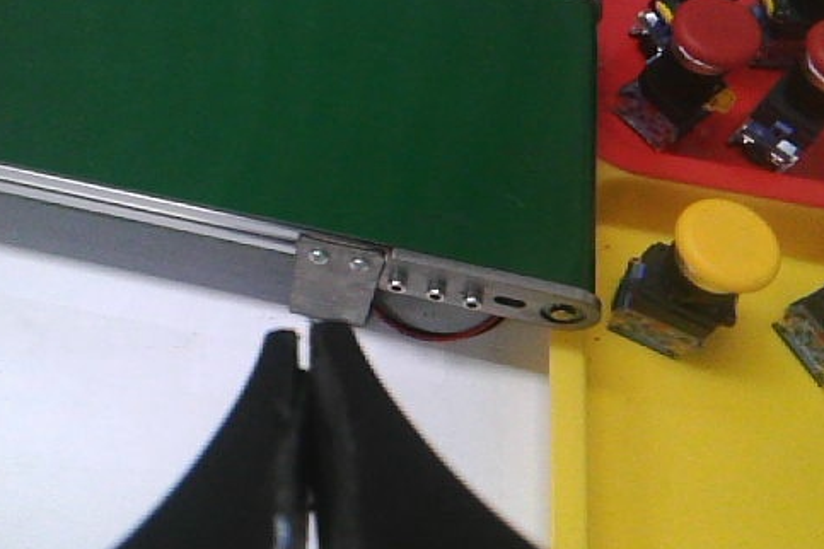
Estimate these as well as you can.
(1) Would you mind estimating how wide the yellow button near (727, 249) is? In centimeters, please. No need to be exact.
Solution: About 4 centimeters
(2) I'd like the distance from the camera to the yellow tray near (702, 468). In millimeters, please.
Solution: About 341 millimeters
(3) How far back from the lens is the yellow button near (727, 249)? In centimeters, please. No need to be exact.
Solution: About 31 centimeters
